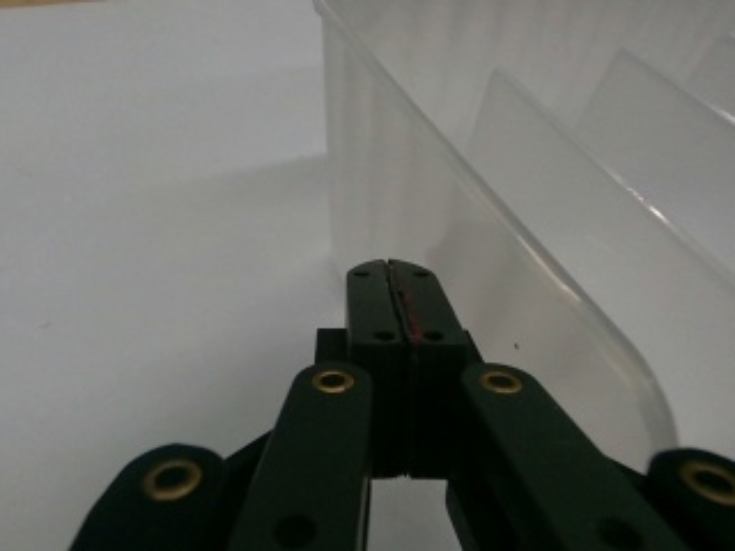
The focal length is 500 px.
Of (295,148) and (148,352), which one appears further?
(295,148)

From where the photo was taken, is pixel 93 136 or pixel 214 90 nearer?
pixel 93 136

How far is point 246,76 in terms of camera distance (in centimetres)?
25.3

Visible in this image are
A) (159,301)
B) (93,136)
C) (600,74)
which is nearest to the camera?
(159,301)

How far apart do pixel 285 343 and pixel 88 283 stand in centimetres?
7.0

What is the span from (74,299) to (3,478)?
0.187 ft

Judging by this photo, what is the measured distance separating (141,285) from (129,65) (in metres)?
0.146

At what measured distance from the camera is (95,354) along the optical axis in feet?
0.480

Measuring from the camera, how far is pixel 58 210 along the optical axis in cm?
18.0

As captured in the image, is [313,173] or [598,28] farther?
[313,173]

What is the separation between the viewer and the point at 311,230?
19.0 centimetres

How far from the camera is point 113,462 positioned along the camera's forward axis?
12.8 centimetres

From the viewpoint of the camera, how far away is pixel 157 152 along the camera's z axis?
0.679 feet

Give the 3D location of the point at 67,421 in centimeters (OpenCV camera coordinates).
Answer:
(-8.3, 4.1, 13.3)

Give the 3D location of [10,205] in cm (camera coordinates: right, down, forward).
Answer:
(-13.4, -2.6, 17.8)

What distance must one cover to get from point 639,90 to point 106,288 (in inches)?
7.84

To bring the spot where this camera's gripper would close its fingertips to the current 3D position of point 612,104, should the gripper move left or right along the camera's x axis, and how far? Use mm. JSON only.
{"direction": "right", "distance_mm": 88}

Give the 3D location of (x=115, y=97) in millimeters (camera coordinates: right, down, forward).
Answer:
(-119, -84, 228)

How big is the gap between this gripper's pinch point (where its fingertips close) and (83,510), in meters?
0.090

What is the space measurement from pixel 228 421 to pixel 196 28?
0.237m

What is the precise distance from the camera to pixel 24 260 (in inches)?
6.44

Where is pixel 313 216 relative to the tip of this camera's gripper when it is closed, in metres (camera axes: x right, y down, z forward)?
(-0.024, -0.031, 0.081)

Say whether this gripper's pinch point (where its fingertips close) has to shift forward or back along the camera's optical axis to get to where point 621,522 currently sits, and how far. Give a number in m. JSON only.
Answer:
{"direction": "back", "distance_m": 0.066}

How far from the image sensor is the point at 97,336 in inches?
5.91

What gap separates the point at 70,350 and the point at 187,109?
0.131m

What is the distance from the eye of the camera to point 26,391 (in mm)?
136

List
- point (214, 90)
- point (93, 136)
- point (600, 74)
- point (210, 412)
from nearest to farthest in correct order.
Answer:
point (210, 412) < point (600, 74) < point (93, 136) < point (214, 90)
